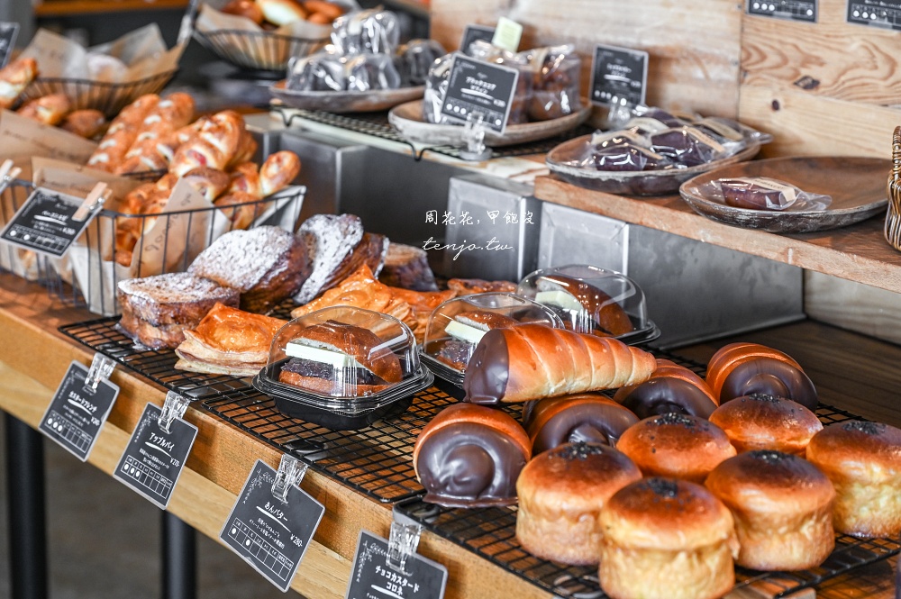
Please report the distance between the lens and the wire basket at pixel column 156, row 245. (in meters)
Roughly 1.8 metres from the viewpoint.

If I'm looking through this camera, how far away is the golden brown bun at pixel column 550, row 364, in meters?
Maybe 1.4 metres.

Work out how far the plastic container with dome lid at pixel column 343, row 367 is from the camera's viewpoint. (in meters)
Roughly 1.5 metres from the viewpoint.

When you look at this photo, can you tell me which of the two, pixel column 268, row 132 or pixel column 824, row 347, is positioned farther away from the camera that took it?
Pixel column 268, row 132.

So how far is the plastic container with dome lid at pixel column 343, row 367 from the golden brown bun at pixel column 550, row 364, in meters?
Best guess: 0.2 metres.

